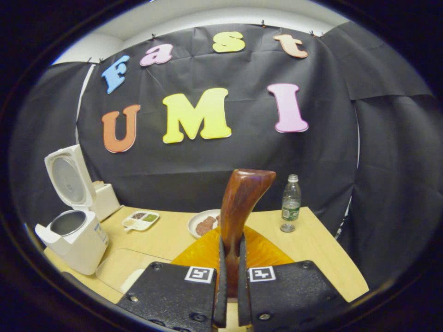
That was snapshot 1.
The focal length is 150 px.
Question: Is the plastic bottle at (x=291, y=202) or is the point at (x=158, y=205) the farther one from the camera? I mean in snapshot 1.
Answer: The point at (x=158, y=205)

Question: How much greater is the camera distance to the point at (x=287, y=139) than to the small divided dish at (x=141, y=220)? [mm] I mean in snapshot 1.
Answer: 129 millimetres

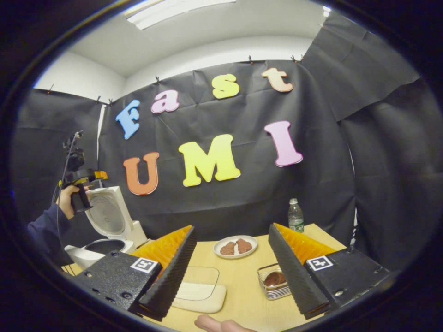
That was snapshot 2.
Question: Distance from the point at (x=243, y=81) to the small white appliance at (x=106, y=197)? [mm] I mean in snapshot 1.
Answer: 1017 millimetres

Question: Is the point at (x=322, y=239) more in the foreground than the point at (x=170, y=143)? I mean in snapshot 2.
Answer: Yes

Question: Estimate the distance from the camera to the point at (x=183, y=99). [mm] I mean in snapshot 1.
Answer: 710 millimetres

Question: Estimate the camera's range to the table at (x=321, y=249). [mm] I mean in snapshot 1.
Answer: 303 millimetres

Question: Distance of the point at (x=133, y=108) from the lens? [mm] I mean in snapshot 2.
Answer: 1048 millimetres

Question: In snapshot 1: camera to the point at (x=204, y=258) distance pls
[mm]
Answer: 82 millimetres

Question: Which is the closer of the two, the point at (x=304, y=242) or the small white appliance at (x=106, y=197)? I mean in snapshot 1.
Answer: The point at (x=304, y=242)

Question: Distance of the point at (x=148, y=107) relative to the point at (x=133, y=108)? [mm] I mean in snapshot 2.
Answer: 177 millimetres

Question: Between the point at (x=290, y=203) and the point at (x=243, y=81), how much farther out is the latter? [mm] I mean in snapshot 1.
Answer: 264 millimetres

